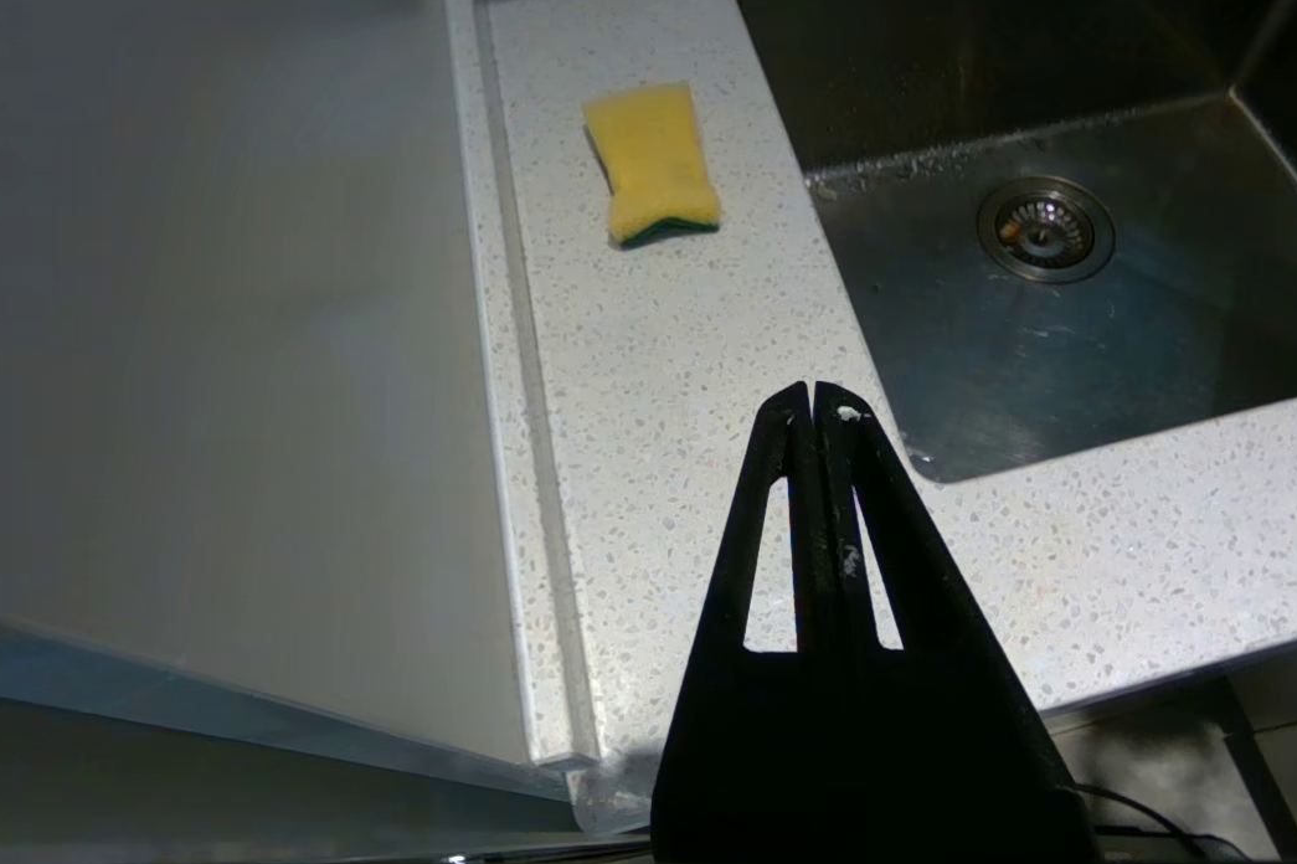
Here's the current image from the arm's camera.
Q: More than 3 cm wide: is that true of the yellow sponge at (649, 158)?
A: Yes
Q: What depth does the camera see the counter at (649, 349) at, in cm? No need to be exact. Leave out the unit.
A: 38
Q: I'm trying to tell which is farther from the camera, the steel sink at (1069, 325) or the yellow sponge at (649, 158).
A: steel sink
